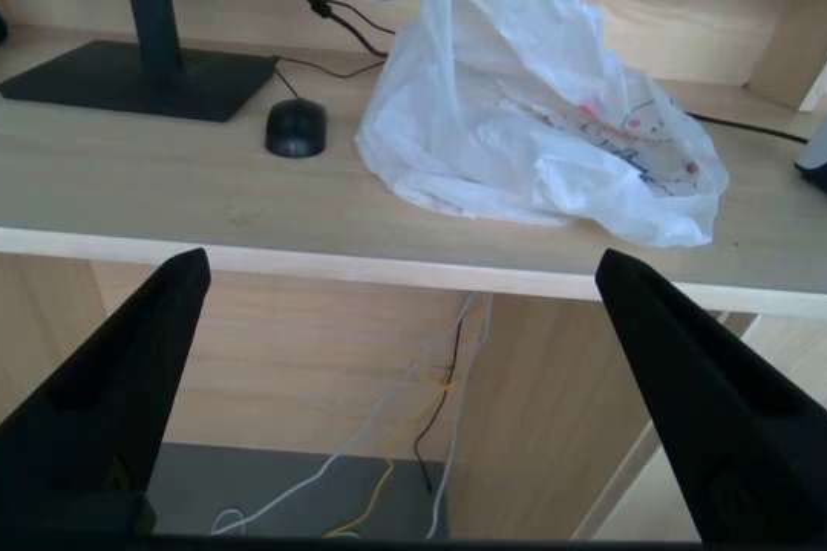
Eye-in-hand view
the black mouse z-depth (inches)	16
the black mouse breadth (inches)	2
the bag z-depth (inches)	12
